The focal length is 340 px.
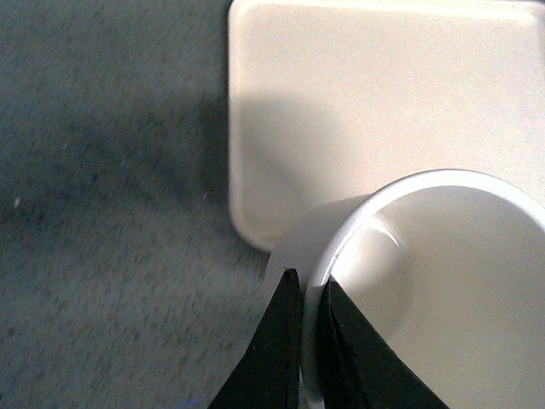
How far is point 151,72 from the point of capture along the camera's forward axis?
0.263 m

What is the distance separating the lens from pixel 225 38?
0.280m

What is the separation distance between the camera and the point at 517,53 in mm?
317

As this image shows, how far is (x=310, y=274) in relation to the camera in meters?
0.088

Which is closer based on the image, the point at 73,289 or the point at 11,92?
the point at 73,289

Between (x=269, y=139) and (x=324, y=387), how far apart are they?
8.09 inches

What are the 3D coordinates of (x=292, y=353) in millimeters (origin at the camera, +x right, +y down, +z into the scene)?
(4, 29, 67)

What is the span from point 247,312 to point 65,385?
117 millimetres

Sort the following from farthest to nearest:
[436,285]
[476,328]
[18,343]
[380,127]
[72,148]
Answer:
[380,127], [72,148], [18,343], [436,285], [476,328]

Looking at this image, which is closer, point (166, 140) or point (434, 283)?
point (434, 283)

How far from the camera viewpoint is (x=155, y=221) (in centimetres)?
23.4

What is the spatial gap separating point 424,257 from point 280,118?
0.154 m

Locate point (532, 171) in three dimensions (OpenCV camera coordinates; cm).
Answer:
(21.7, -2.7, 28.4)

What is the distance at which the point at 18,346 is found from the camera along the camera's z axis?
204mm

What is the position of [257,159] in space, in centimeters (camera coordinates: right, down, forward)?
(-1.1, -3.3, 25.5)

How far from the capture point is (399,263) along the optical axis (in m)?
0.172

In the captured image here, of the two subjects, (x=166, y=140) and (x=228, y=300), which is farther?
(x=166, y=140)

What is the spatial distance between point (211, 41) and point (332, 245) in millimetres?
247

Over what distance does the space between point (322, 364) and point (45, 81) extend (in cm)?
27.7

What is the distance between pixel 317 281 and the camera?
0.085m

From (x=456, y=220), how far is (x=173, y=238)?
0.173 metres

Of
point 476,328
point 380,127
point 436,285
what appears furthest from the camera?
point 380,127

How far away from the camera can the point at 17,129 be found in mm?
237
